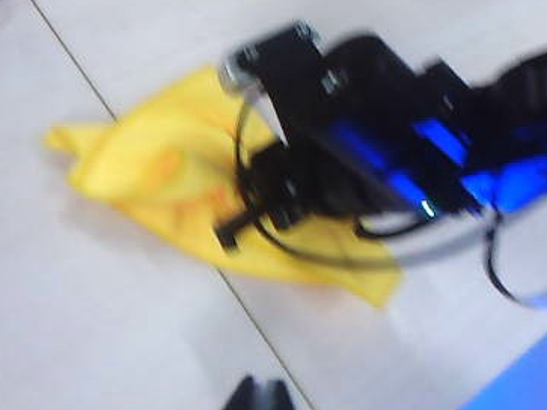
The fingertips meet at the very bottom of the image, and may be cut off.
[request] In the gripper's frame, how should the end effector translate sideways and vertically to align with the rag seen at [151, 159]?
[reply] left 11.9 cm, then down 18.0 cm
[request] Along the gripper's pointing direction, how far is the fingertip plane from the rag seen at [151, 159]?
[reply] 34.1 cm
